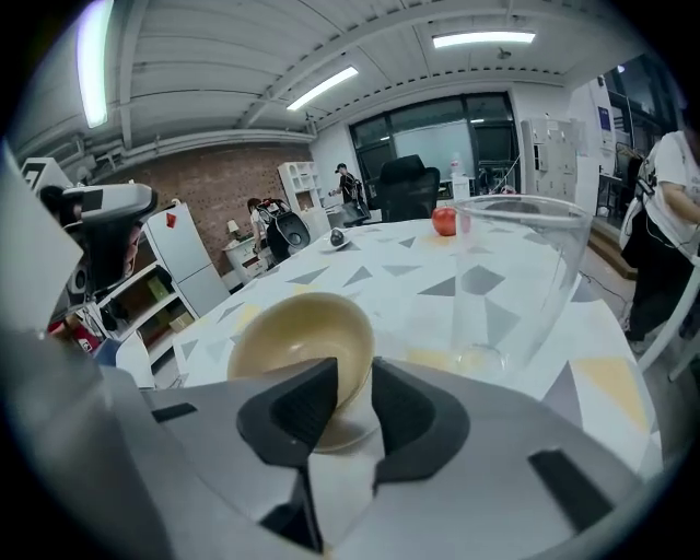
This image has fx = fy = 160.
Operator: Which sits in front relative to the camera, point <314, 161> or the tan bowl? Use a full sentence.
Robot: Comparing how far point <314, 161> and the tan bowl are from the camera, the nearer is the tan bowl.
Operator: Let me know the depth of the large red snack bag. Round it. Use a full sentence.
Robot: There isn't a large red snack bag in this view.
